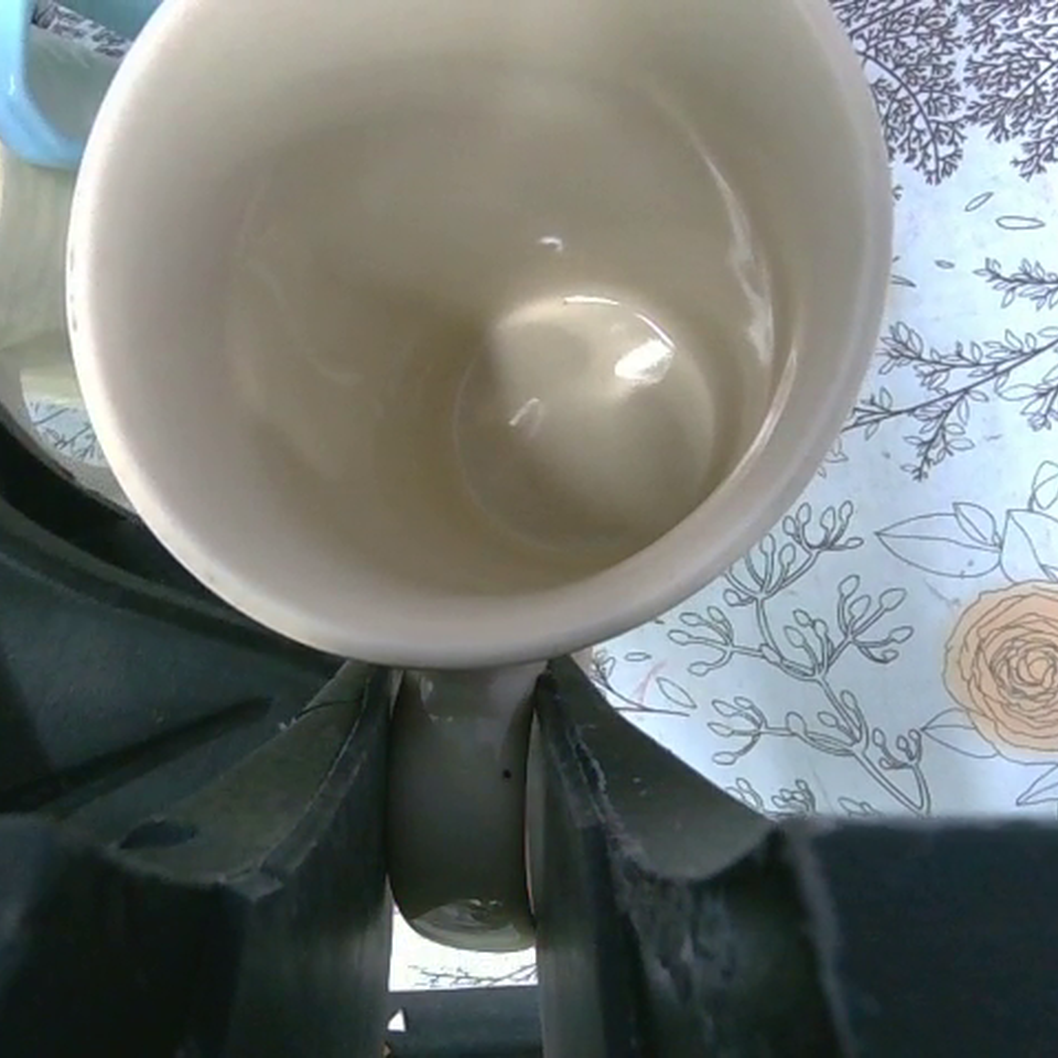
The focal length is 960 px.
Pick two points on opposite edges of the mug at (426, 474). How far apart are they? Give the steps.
Physical size ~ 7.7 cm
Endpoints: (117, 474), (812, 474)
Size in the image = 812 - 117 = 695 px
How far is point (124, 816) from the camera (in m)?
0.14
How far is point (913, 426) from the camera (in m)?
0.21
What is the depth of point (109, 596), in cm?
13.9
